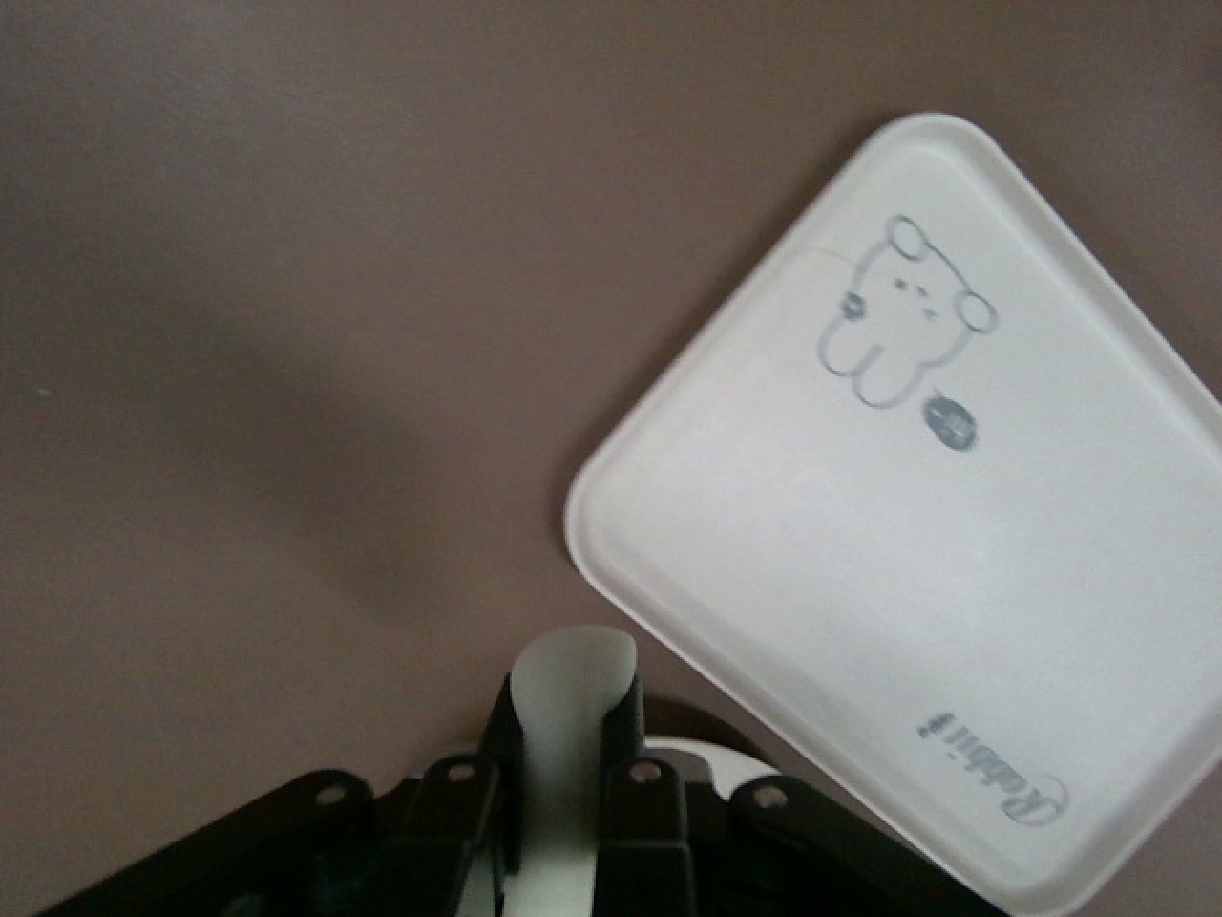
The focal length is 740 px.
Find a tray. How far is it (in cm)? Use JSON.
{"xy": [909, 501], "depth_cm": 29.8}
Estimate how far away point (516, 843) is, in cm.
12.9
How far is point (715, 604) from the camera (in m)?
0.293
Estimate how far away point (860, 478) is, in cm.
29.3
